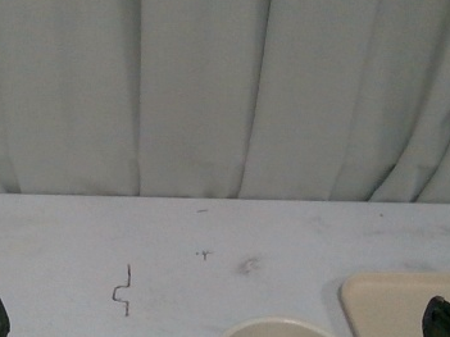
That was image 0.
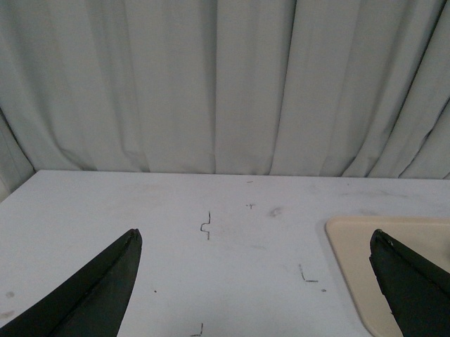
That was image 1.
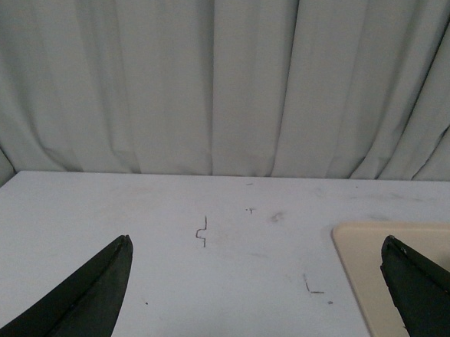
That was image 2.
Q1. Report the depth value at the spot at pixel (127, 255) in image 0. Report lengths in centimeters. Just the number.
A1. 52.2

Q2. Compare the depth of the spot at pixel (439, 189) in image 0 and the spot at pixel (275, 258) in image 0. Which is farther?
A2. spot at pixel (439, 189) in image 0

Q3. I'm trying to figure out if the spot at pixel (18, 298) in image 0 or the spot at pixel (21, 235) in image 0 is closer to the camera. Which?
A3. spot at pixel (18, 298) in image 0

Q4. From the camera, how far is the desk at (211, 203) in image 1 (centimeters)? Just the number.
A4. 54.3

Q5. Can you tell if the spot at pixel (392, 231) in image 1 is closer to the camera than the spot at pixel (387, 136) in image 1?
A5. Yes.

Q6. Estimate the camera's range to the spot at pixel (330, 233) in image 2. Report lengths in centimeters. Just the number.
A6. 49.0

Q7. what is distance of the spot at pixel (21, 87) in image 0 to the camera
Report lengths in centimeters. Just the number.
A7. 50.7

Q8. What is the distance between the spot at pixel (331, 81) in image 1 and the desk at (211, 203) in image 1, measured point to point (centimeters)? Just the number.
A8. 31.0

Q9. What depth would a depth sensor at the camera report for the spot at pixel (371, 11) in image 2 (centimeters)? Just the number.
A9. 45.3

